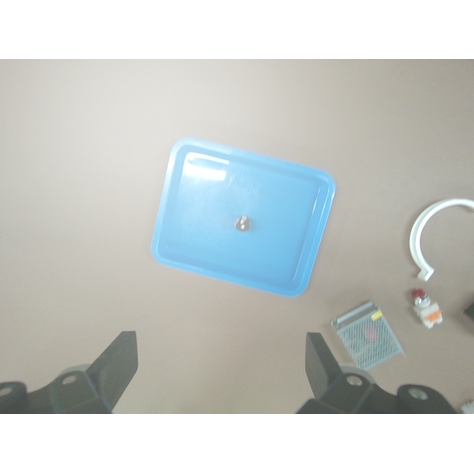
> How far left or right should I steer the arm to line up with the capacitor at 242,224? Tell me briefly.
Around 0.016 meters to the right.
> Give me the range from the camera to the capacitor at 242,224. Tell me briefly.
I'd estimate 0.564 meters.
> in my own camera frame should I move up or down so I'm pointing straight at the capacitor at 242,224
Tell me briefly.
Needs to go up.
